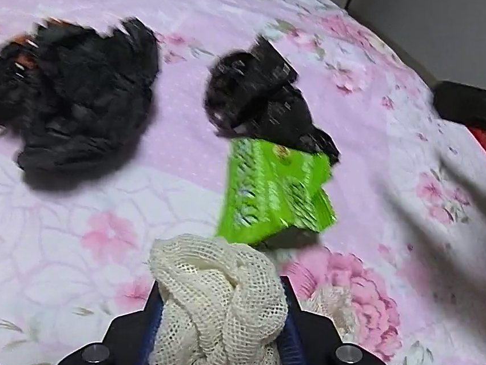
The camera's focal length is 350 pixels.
How wide does the hand have to open to take the green packet?
About 4.8 cm
